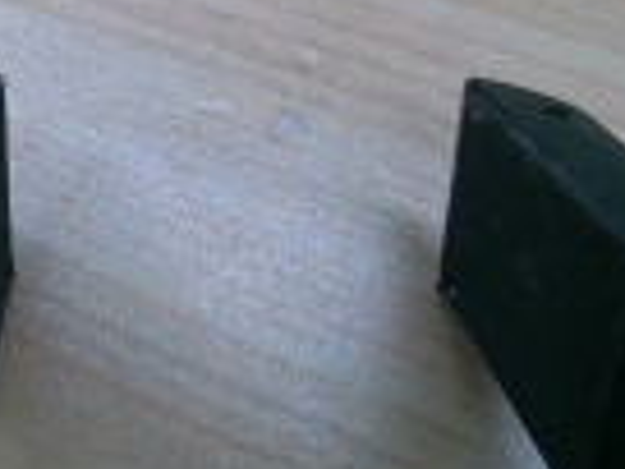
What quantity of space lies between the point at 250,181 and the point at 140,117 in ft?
0.051

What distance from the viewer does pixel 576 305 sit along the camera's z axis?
8.1 cm

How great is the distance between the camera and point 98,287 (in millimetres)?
109

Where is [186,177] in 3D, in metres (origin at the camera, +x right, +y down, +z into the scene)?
(-0.015, -0.007, 0.116)

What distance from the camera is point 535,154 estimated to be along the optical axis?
0.086m

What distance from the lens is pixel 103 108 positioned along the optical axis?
11.8 centimetres

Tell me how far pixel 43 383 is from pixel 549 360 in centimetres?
5.1

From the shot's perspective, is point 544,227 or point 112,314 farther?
point 112,314

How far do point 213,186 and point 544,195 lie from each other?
44mm

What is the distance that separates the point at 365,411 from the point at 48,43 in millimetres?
57

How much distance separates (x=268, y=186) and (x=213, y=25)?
0.076 ft

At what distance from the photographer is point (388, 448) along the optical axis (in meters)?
0.107

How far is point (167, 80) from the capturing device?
0.121 metres

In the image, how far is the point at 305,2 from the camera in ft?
0.420

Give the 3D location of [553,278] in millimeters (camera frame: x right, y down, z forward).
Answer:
(19, 3, 84)

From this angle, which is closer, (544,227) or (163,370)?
(544,227)

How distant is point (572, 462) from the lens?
8.3cm

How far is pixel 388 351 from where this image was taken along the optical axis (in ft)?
0.366

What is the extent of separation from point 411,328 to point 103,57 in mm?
49

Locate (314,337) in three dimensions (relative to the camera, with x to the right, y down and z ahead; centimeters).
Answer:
(0.0, 1.1, 11.1)
